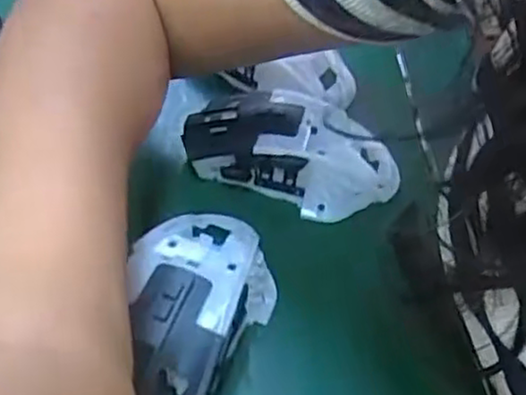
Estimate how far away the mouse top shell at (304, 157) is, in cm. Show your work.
Opposite edges: (190, 114), (396, 193)
Real size ≈ 11.9 cm
Size in pixels = √((396 − 190)² + (193 − 114)²) = 221 px
Focal length ≈ 720 px
Depth = focal length × real size ÷ size in pixels = 720 × 11.9 ÷ 221 = 38.8 cm
